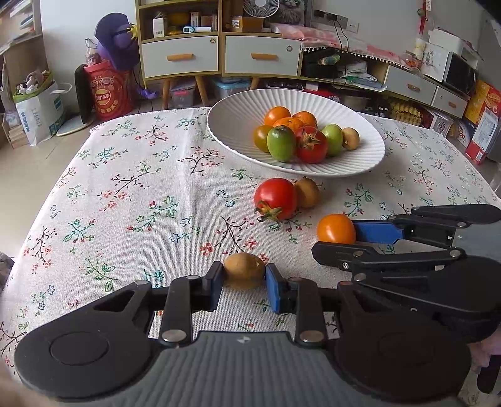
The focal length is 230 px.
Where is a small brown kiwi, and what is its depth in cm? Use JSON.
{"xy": [244, 270], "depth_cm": 14.3}
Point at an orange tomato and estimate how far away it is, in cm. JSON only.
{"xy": [335, 228], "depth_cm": 16.9}
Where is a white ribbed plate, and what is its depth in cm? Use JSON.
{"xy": [232, 121], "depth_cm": 26.7}
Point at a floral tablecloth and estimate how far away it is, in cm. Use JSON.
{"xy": [126, 194], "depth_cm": 22.0}
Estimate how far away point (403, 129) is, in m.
0.373
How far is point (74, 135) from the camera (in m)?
0.983
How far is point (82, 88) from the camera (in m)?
0.867
